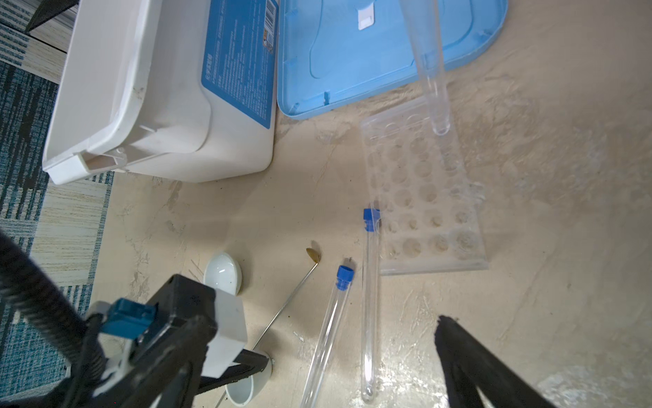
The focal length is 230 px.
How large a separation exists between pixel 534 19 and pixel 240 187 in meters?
0.357

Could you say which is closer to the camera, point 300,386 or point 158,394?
point 158,394

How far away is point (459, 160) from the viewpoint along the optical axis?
0.206m

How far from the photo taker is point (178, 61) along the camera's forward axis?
0.198 meters

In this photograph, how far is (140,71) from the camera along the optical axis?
0.531 feet

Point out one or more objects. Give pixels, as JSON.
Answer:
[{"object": "clear rack", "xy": [425, 210]}]

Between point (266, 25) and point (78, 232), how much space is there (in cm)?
70.4

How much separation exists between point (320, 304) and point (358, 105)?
0.688 ft

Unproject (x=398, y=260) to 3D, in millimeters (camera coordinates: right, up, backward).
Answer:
(67, -48, -221)

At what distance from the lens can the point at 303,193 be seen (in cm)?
28.7

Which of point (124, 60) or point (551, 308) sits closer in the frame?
point (551, 308)

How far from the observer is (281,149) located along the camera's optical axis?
0.316 metres

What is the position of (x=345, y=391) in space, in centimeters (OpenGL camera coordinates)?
(1.9, -16.7, -22.8)

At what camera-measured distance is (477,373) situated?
0.073 m

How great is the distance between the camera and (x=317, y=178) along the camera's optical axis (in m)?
0.280

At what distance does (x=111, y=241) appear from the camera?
55.2 centimetres

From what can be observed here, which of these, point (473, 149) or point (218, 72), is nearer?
point (473, 149)

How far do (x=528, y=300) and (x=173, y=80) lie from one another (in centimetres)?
31.8
